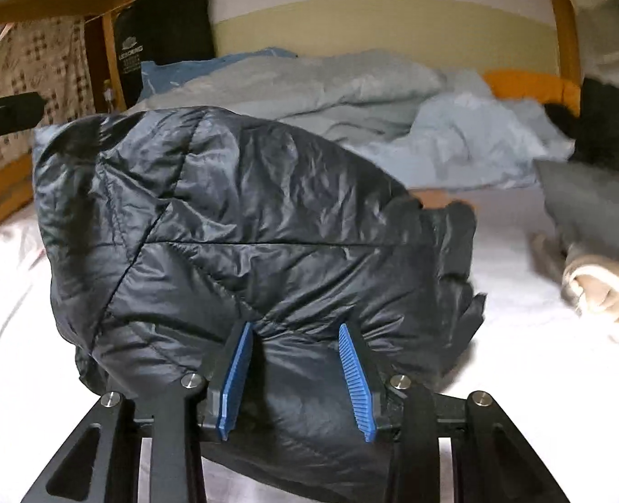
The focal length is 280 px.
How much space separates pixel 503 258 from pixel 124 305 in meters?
0.382

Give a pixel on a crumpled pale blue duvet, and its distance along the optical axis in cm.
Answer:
(341, 100), 60.1 cm

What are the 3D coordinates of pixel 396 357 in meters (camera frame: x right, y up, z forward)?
(0.042, -0.050, 0.123)

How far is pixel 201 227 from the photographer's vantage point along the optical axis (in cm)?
12.4

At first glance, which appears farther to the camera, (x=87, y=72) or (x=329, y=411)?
(x=87, y=72)

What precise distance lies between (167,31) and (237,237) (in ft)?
4.008

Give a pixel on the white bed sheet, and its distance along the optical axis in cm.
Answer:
(513, 359), 18.3 cm

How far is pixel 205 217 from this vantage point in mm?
125

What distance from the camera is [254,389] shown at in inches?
4.10

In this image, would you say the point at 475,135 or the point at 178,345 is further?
the point at 475,135

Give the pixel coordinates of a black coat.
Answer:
(613, 132)

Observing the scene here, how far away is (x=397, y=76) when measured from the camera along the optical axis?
583 millimetres

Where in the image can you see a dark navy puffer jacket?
[222,241]

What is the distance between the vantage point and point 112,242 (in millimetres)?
117

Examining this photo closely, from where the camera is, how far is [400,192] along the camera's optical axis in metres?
0.161

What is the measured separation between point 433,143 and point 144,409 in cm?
56.6

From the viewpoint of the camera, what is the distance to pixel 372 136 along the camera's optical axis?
619 mm

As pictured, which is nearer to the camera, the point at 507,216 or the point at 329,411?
the point at 329,411

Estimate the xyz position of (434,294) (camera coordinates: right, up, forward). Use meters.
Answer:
(0.069, -0.023, 0.143)

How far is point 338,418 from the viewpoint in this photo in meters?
0.099

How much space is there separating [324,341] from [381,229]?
0.209 ft
